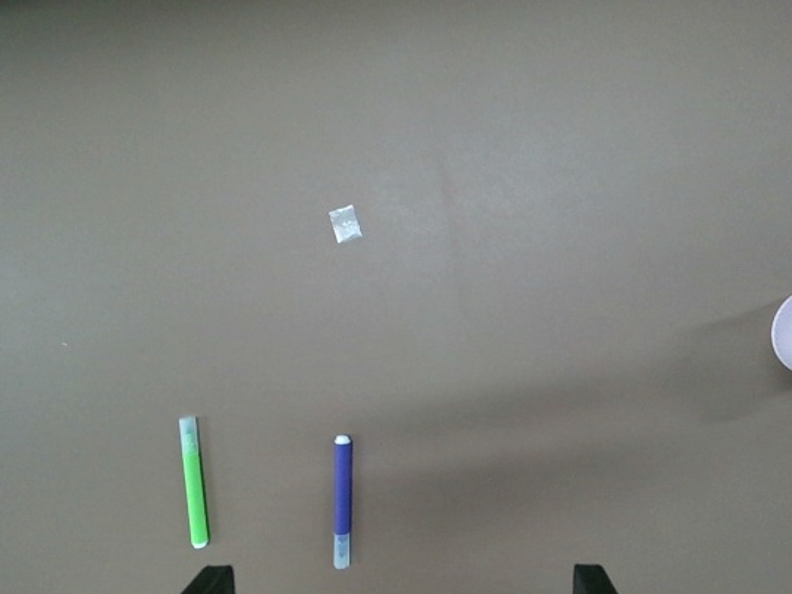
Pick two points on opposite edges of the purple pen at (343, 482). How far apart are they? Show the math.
True span ≈ 13.7 cm
Endpoints: (342, 568), (344, 434)
Span in pixels = √((344 - 342)² + (568 - 434)²) = 134 px
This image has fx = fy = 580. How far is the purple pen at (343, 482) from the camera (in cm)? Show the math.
Distance from the camera = focal length · true span / span in pixels = 580 · 13.7 / 134 = 59.3 cm
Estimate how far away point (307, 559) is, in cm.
57.3
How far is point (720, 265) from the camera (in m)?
0.509
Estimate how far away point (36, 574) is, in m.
0.597
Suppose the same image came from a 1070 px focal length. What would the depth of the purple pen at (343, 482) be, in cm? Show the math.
Distance from the camera = focal length · true span / span in pixels = 1070 · 13.7 / 134 = 109.4 cm
